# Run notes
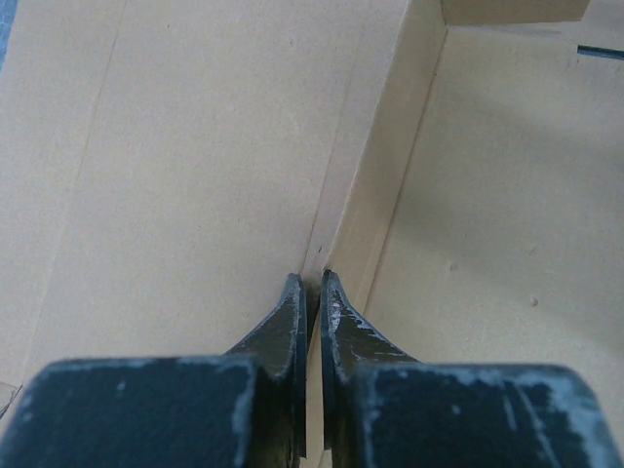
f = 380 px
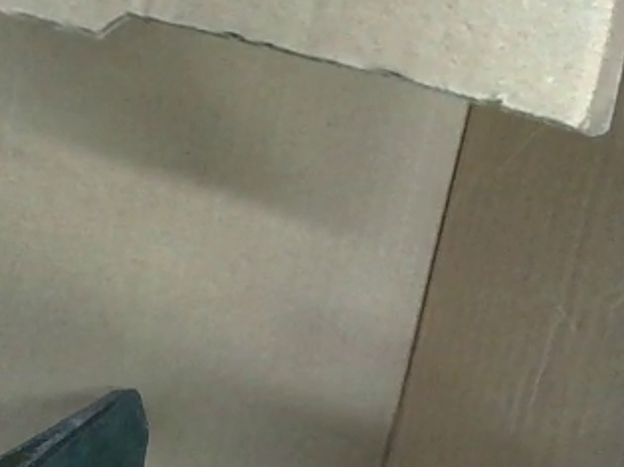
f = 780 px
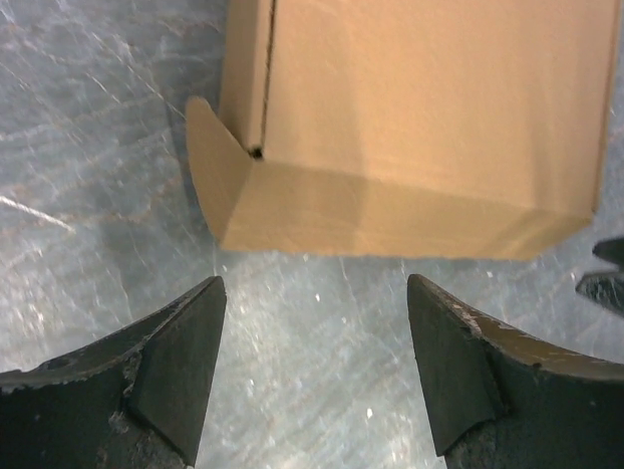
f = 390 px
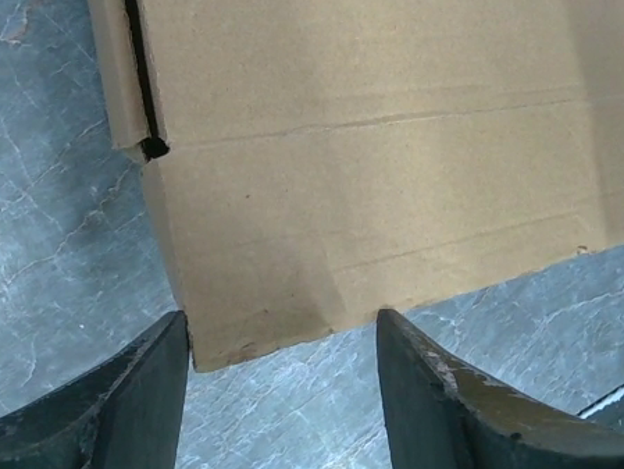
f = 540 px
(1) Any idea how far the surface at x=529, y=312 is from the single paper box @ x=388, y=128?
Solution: Approx. 187 mm.
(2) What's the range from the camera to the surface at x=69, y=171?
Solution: Approx. 202 mm.
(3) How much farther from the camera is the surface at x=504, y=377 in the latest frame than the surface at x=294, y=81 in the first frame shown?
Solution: 142 mm.
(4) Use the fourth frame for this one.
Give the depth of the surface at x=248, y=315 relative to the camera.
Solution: Approx. 152 mm.
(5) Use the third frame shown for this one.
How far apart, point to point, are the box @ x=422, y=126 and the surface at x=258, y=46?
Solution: Approx. 88 mm.
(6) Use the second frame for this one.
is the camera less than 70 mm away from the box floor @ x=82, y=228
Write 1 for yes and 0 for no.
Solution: 0
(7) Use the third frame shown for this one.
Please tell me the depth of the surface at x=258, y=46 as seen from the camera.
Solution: Approx. 151 mm.
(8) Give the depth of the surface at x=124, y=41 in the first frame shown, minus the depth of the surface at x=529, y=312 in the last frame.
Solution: -121 mm.
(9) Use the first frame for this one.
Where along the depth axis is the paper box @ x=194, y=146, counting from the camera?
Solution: Approx. 178 mm.
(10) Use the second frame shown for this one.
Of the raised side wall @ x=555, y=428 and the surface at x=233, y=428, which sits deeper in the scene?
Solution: The surface at x=233, y=428.
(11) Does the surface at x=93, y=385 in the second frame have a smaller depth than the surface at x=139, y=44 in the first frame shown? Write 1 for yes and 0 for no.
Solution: 1
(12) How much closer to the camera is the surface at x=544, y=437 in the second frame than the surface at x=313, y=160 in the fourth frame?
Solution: 34 mm.
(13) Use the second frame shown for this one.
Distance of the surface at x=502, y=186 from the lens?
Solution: Approx. 152 mm.
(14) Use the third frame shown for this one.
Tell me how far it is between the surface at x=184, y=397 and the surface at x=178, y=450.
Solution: Approx. 13 mm.
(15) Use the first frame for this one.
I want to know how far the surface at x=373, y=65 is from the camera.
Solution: Approx. 159 mm.
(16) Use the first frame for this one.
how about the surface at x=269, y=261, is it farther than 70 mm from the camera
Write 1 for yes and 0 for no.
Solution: 1
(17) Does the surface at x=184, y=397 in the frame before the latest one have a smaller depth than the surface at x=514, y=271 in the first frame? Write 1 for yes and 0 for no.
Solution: 1
